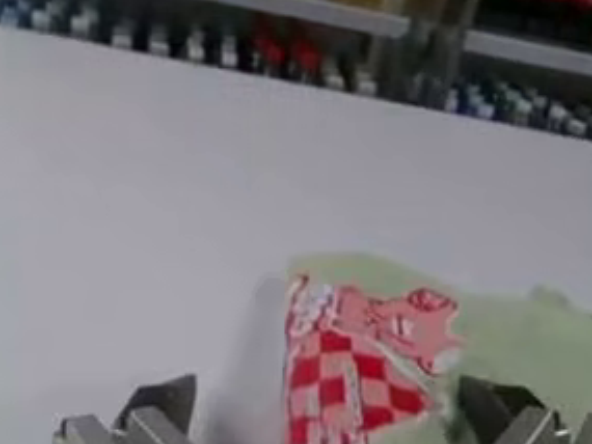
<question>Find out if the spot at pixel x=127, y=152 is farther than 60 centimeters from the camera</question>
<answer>No</answer>
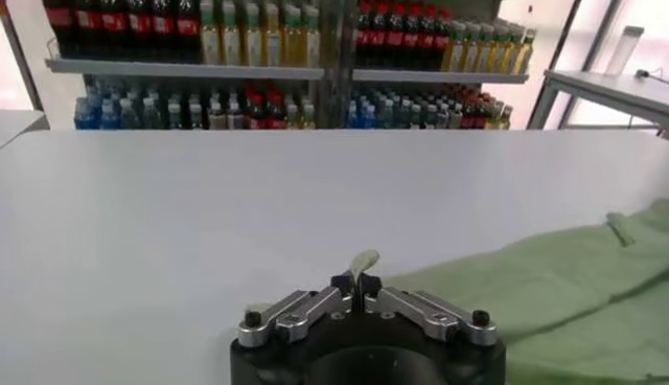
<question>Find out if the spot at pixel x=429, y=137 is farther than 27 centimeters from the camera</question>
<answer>Yes</answer>
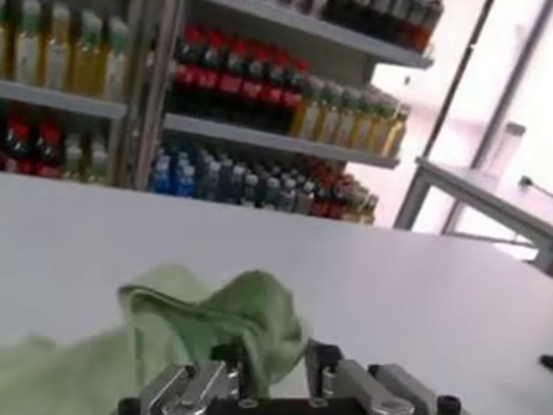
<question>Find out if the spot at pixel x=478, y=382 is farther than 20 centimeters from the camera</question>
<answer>Yes</answer>
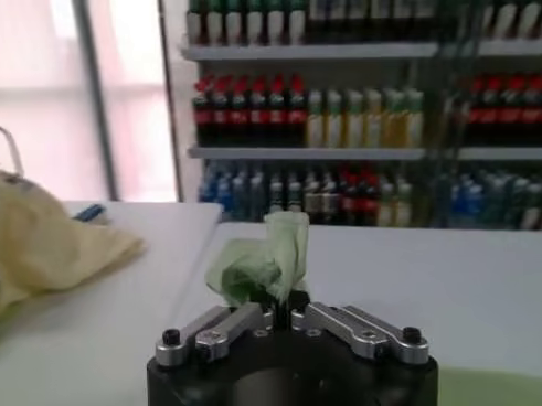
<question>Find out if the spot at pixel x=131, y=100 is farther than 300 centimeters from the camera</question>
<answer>No</answer>
